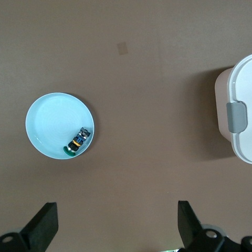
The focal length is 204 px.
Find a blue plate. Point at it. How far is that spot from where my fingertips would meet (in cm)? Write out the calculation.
Where the fingertips would meet: pixel (119, 205), depth: about 16.4 cm
Blue plate: pixel (51, 121), depth: about 56.6 cm
Forward = object depth - fingertip depth = 56.6 - 16.4 = 40.2 cm
Right of the fingertips: about -21.5 cm
Down from the fingertips: about -8.2 cm
Straight-line distance = sqrt(forward^2 + right^2 + down^2) = sqrt(40.2^2 + (-21.5)^2 + (-8.2)^2) = 46.3 cm
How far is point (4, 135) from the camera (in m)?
0.57
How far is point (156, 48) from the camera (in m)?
0.53
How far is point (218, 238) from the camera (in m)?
0.10
